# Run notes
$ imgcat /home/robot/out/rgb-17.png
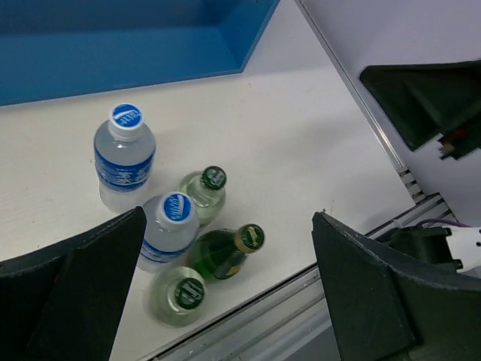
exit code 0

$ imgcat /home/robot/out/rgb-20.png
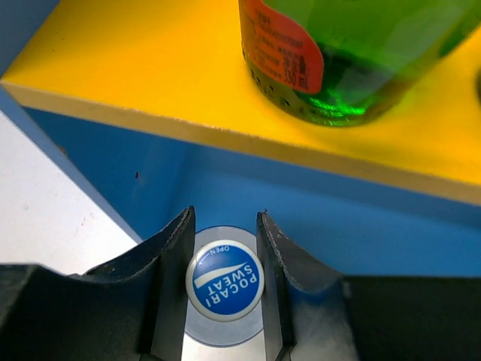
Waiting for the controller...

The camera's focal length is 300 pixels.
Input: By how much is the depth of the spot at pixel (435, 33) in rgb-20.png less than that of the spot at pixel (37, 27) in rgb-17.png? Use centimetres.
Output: 41.2cm
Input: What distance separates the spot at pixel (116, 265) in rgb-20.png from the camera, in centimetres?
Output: 8.0cm
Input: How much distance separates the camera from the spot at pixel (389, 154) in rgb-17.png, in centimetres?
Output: 69.6cm
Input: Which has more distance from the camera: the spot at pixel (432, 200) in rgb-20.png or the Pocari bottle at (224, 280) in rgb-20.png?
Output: The spot at pixel (432, 200) in rgb-20.png
